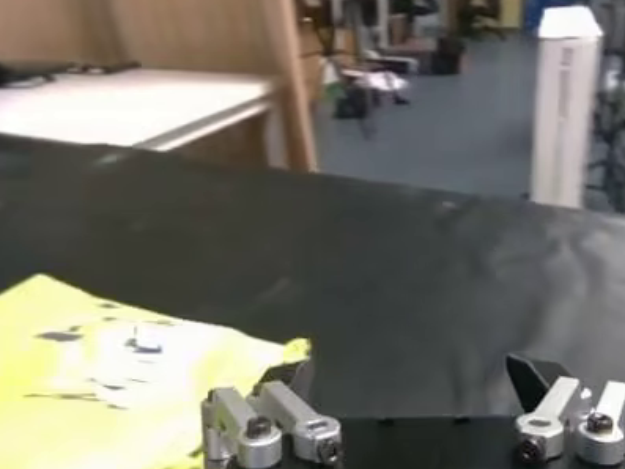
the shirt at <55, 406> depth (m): 0.32
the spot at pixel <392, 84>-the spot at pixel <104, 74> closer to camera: spot at pixel <104, 74>
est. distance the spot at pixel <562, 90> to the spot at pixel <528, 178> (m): 1.67
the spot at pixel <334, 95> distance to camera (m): 4.44
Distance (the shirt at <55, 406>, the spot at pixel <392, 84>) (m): 4.34
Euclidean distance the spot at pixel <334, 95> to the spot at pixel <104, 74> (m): 3.04
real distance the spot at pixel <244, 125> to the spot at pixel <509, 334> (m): 1.14
